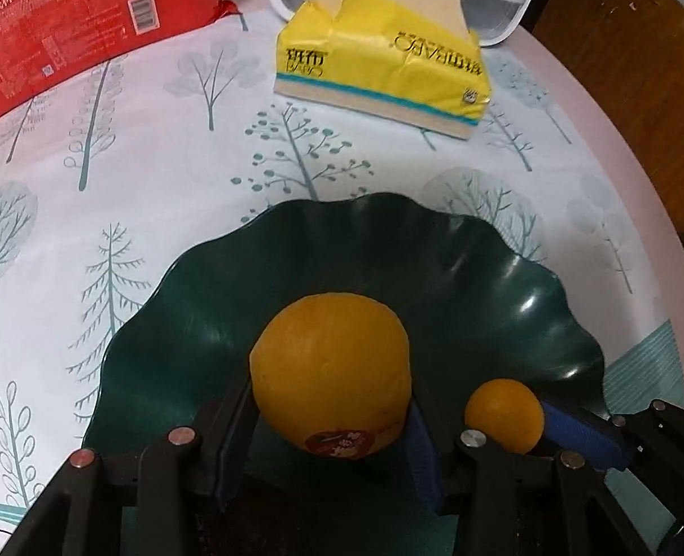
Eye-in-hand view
Report the point-to-point distance between the tree-print worktop at column 42, row 183 and the big orange at column 330, row 370. Use inches. No need to be exact. 9 in
Report the point-to-point distance between the dark green wavy-edged fruit plate at column 437, row 239 and the point at column 438, row 392. Use inches. No need to be exact. 3 in
Report the point-to-point distance between the point at column 543, row 211 and the point at column 319, row 521. Use inches. No need to be exact. 9 in
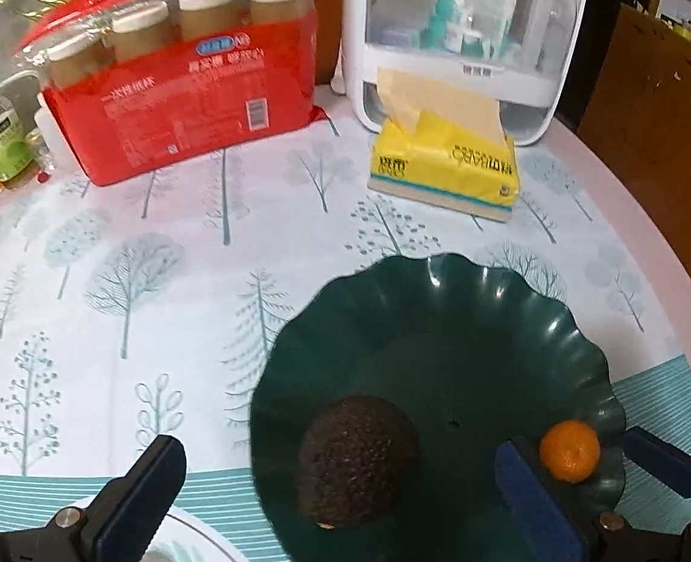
Report the point-to-point distance between the small tangerine at column 571, row 451 and the yellow tissue pack at column 440, row 166. Use inches. No need to be exact. 9 in
Report the point-to-point distance between the dark avocado at column 357, row 463 and the dark green scalloped bowl at column 459, row 312. Use inches. No need to be exact. 5 in
Report the point-to-point distance between the point at column 457, row 293 and the point at column 177, row 186. Use inches. No need to be exact. 11 in
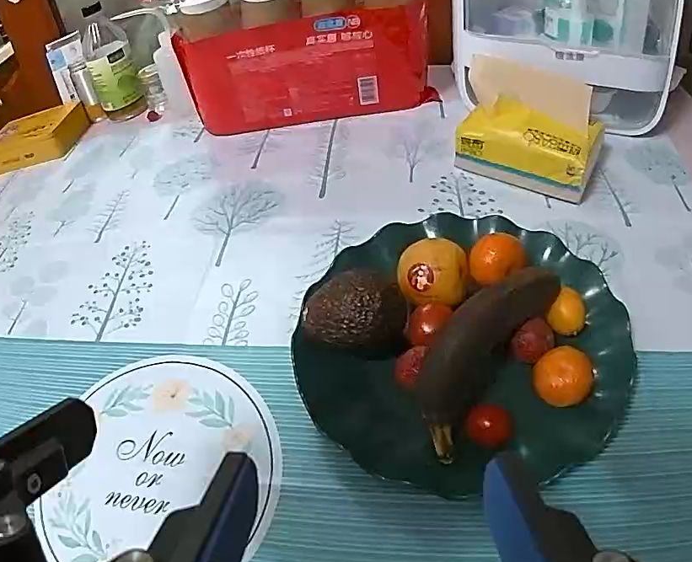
Report the point-to-point distance between the avocado at column 356, row 308 and the dark green scalloped plate at column 368, row 432. Use inches. No need to be exact. 3 in
Report the point-to-point distance between the stickered yellow fruit at column 431, row 272 and the point at column 117, row 441. Use inches. No need to be exact. 10 in
Report the point-to-point distance between the point at column 109, row 270 and the dark overripe banana at column 473, row 343. Use inches. No need to be exact. 14 in
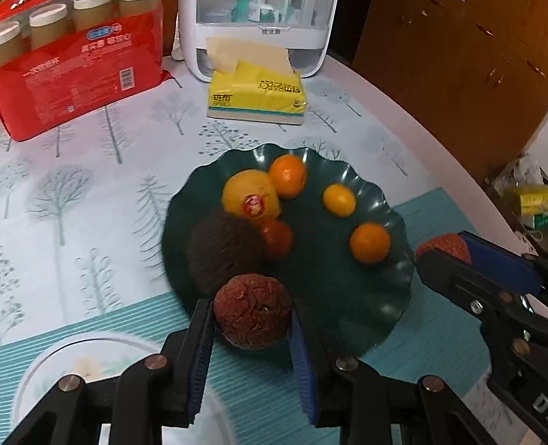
Report the point-to-point distance between the yellow tissue pack at column 258, row 94 and the wrinkled dark red fruit at column 252, row 317. Use inches. No need to be exact. 13 in
Report the point-to-point distance between the dark green scalloped plate at column 342, row 292 and the sticker at column 250, row 197. Use inches. No need to be exact. 5 in
Report the point-to-point distance between the dark brown fuzzy fruit at column 225, row 253 and the small red fruit at column 276, row 239. Use inches. No need to be exact. 2 in
